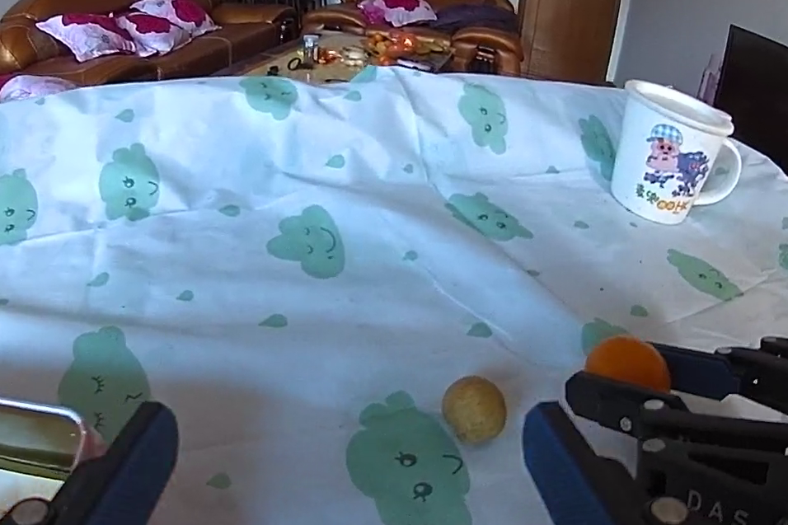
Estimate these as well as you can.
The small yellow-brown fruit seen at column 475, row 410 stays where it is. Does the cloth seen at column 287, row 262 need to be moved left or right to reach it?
right
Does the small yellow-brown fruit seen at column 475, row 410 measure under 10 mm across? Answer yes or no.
No.
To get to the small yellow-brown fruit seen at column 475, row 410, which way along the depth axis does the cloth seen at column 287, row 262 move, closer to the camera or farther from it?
closer
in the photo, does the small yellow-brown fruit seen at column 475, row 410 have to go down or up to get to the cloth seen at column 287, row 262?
up
